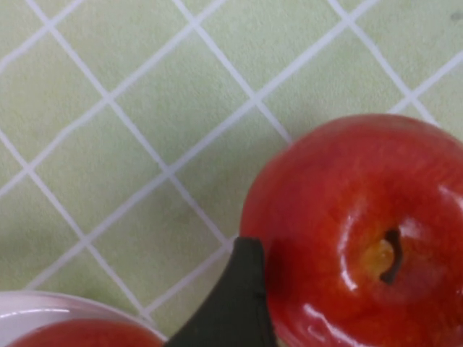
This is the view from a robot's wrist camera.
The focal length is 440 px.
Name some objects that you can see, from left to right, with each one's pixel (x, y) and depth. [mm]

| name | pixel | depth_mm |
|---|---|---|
| white plate | [22, 313] | 188 |
| green checkered tablecloth | [134, 134] | 188 |
| red apple | [358, 223] | 106 |

